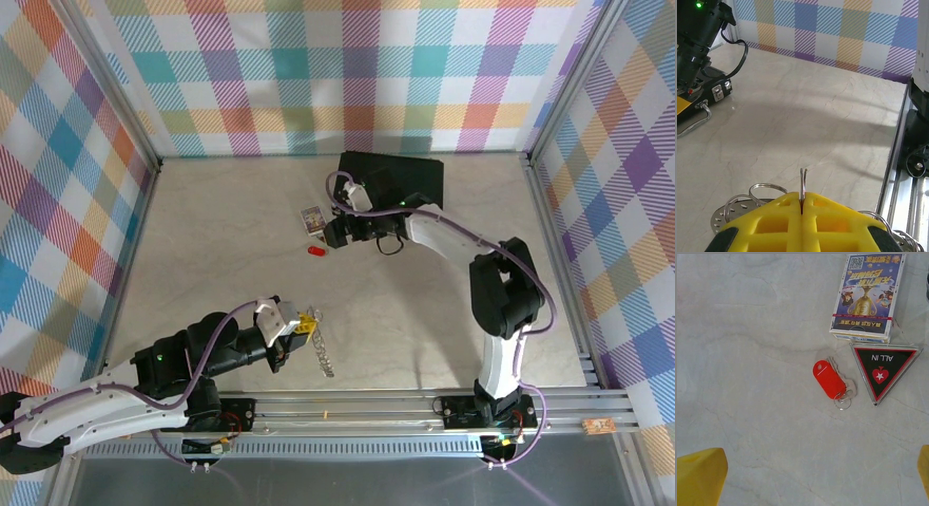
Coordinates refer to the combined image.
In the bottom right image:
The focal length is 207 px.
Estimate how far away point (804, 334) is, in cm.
24.7
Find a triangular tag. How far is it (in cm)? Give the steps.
Position in the image: (884, 371)
Edge pixels: (856, 343), (899, 378)
Size in pixels = √((899 − 856)² + (378 − 343)²) = 55 px
True size ≈ 5.5 cm
Depth = focal length × true size ÷ size in pixels = 207 × 5.5 ÷ 55 = 20.7 cm
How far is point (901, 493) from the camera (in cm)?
18.1
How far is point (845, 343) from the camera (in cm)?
22.4
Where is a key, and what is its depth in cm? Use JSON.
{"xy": [828, 379], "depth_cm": 22.1}
